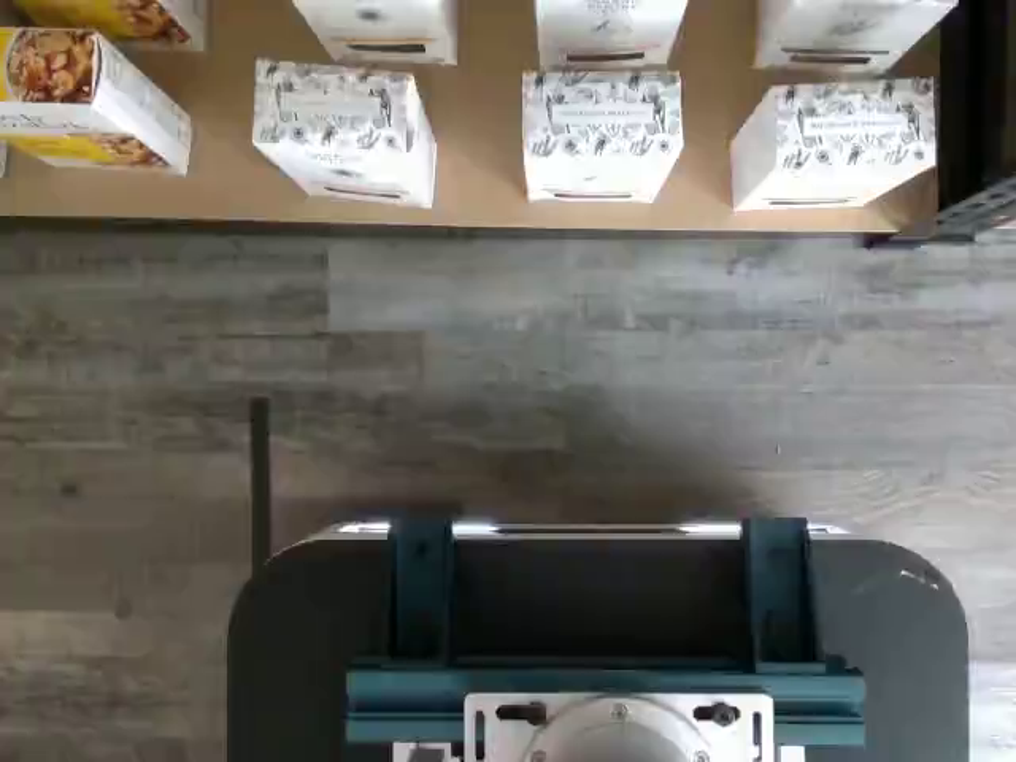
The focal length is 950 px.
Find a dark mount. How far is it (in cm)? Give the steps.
Location: (604, 635)
Edge pixels: (227, 635), (965, 635)
Apparent size = 965 - 227 = 738 px
Real size ≈ 49.8 cm
Depth = focal length · real size / apparent size = 950 · 49.8 / 738 = 64.1 cm
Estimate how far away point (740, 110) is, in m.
0.905
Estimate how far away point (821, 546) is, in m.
0.637
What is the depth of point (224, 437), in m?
0.996
